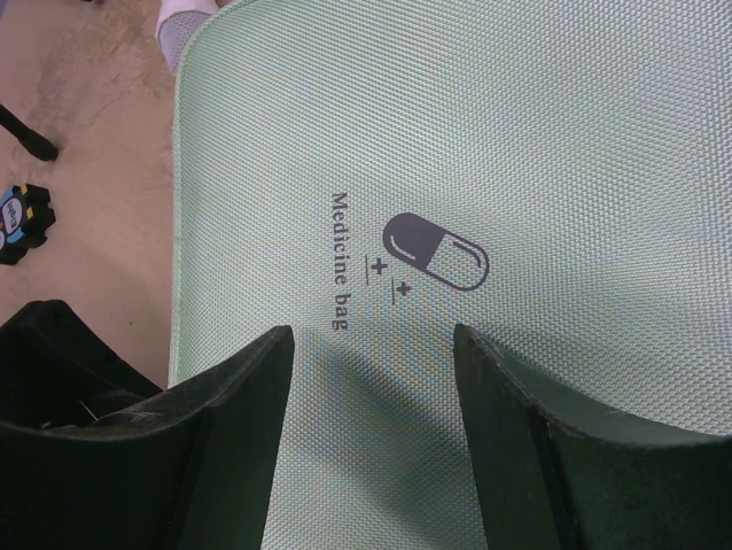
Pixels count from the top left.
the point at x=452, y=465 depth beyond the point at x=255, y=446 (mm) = 40
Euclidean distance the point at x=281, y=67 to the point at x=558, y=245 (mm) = 133
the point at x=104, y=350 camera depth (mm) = 233
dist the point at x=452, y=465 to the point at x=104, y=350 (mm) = 186
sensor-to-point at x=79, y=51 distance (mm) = 408
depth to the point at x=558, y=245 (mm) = 140
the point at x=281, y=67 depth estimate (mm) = 190
